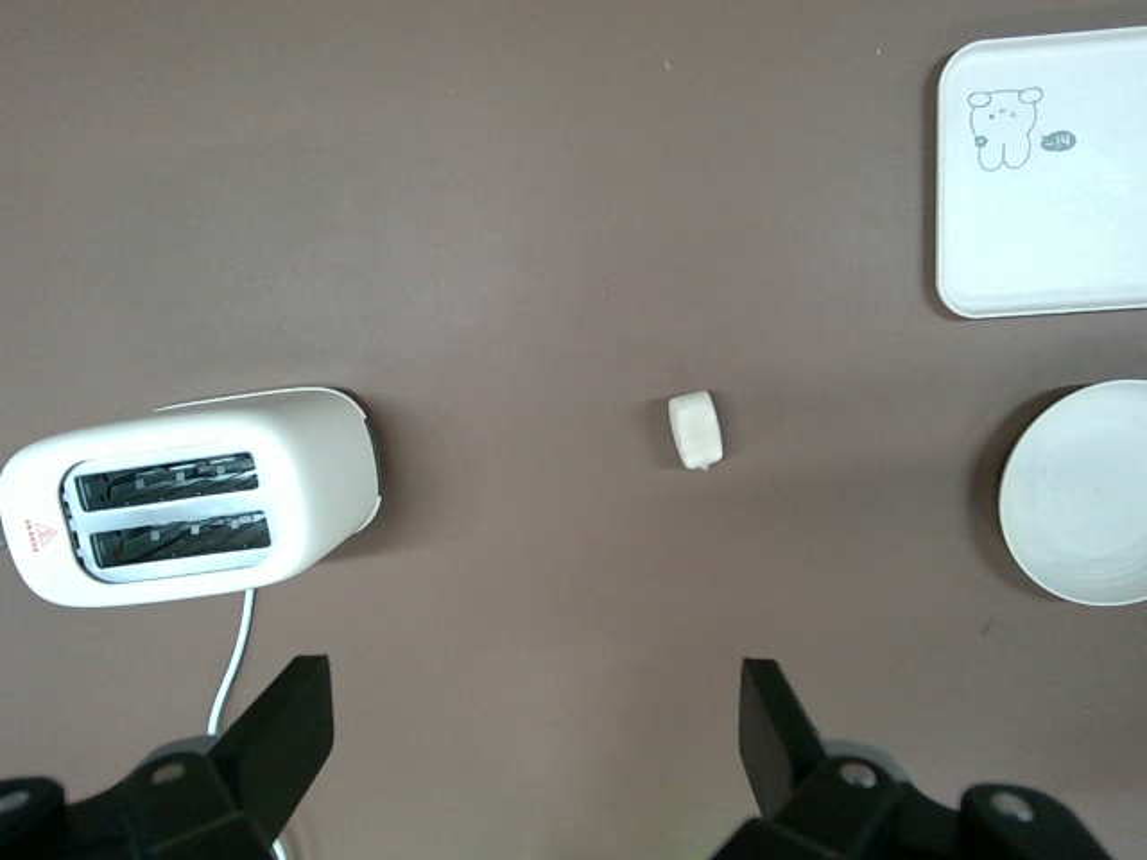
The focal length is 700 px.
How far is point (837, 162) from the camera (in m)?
0.580
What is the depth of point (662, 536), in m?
0.633
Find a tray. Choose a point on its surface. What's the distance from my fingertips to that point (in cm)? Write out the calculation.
Where the fingertips would meet: pixel (535, 700), depth ~ 16.4 cm
Tray: pixel (1042, 133), depth ~ 56.7 cm
Ahead = object depth - fingertip depth = 56.7 - 16.4 = 40.3 cm
Right of the fingertips ~ 39.2 cm
Down from the fingertips ~ -31.3 cm
Total distance = sqrt(ahead**2 + right**2 + down**2) = sqrt(40.3**2 + 39.2**2 + (-31.3)**2) = 64.3 cm
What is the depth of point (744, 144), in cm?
58.0
